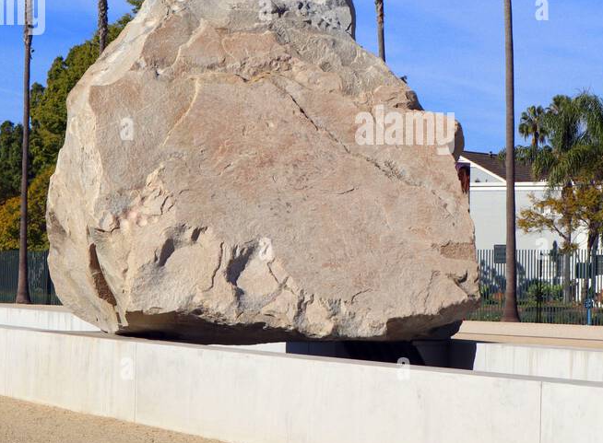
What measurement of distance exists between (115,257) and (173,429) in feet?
6.73

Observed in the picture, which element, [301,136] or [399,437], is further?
[301,136]

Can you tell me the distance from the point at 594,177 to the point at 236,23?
1334 inches

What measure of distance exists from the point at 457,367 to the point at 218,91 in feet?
15.0

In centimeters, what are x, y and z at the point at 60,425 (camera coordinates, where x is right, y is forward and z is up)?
(-245, 1288, -208)

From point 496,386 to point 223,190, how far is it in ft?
17.1

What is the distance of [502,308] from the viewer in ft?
118

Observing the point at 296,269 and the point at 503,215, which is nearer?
the point at 296,269

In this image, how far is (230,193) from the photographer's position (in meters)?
13.4

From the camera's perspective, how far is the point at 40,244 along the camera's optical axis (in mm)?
61251

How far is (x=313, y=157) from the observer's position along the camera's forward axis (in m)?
13.9

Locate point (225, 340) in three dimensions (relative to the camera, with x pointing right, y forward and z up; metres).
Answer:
(-0.85, 14.03, -1.34)

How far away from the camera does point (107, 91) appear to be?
13.6 metres

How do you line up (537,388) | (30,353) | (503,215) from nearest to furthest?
1. (537,388)
2. (30,353)
3. (503,215)

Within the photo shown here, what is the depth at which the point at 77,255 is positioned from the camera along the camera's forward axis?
14.2 meters

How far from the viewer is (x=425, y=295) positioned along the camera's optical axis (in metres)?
13.2

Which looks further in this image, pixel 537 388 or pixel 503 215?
pixel 503 215

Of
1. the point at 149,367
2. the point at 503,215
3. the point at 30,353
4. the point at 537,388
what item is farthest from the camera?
the point at 503,215

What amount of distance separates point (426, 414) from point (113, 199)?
5015 millimetres

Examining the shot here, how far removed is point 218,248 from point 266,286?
0.65 meters

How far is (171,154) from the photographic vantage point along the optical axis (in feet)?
44.1

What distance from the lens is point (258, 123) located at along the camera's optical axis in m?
13.9

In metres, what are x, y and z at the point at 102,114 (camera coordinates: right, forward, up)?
(-2.15, 13.51, 1.17)
